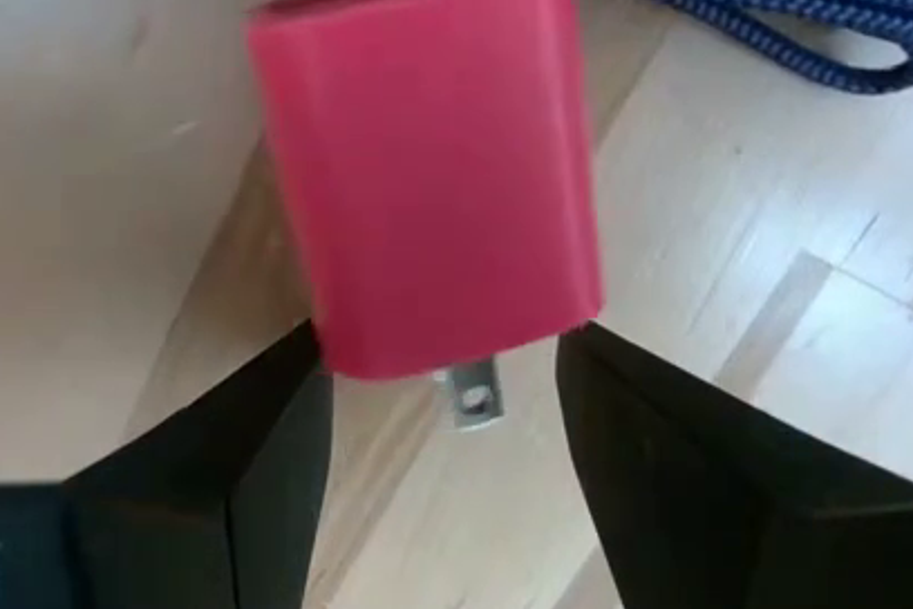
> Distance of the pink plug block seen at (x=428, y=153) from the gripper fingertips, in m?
It's 0.047m.
